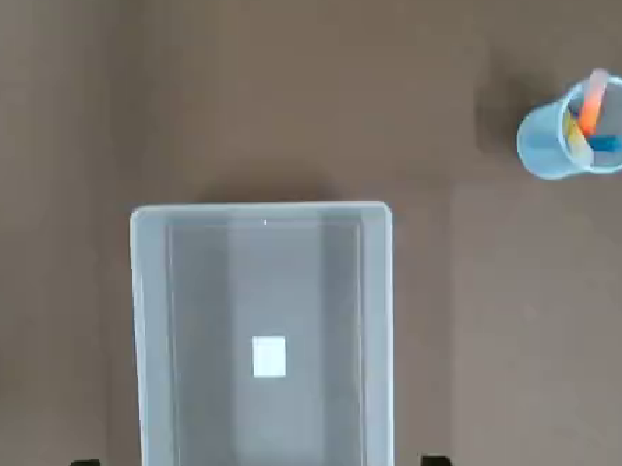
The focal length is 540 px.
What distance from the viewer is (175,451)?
1.894ft

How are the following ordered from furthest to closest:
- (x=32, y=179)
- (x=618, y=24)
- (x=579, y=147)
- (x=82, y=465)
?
(x=618, y=24), (x=32, y=179), (x=579, y=147), (x=82, y=465)

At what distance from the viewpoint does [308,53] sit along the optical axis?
1.963 feet

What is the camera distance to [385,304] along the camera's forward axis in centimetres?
50.5

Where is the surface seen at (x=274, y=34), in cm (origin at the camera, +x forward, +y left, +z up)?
(59.6, 4.0, 21.3)

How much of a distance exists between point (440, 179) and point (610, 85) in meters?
0.182

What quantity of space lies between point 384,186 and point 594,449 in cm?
38.8

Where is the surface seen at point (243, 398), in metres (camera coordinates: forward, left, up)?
(0.588, 0.075, -0.184)

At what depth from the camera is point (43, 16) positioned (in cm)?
58.2

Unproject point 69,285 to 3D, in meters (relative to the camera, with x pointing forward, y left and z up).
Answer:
(0.579, 0.265, -0.057)

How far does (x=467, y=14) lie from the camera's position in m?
0.609

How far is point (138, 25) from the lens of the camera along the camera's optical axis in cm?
58.8

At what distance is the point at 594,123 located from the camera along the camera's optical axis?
540 millimetres

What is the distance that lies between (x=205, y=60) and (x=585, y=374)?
54.9 centimetres

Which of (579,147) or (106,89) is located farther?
(106,89)

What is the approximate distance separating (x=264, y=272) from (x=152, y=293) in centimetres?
12.2

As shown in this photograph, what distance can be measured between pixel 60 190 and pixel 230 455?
0.347 meters

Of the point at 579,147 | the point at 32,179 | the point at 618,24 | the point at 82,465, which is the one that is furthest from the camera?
the point at 618,24

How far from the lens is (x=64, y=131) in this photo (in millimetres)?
582

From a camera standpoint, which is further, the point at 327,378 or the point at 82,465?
the point at 327,378

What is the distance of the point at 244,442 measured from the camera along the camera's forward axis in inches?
23.12

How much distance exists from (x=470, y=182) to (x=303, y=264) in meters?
0.206
